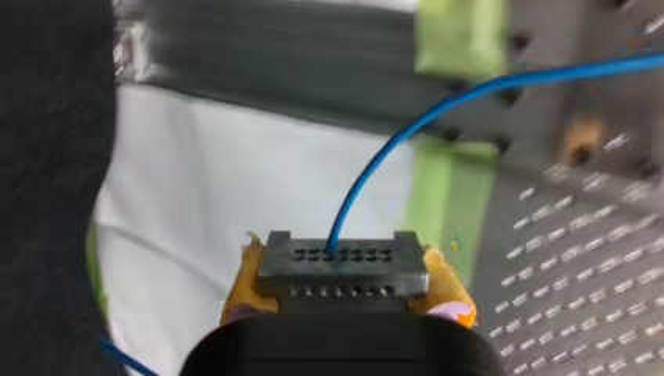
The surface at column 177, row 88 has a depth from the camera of 41.6 cm.
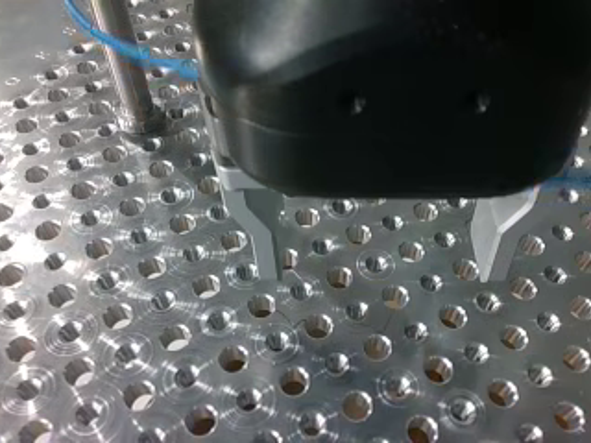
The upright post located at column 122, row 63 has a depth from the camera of 21.0 cm.
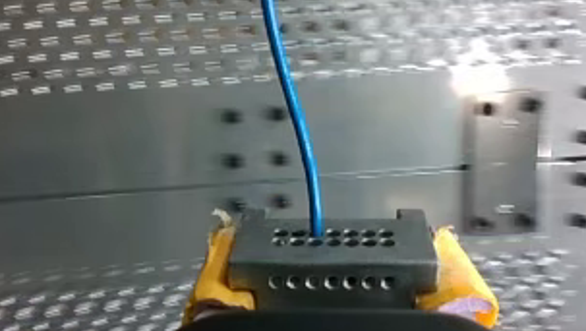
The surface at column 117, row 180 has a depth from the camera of 39.3 cm.
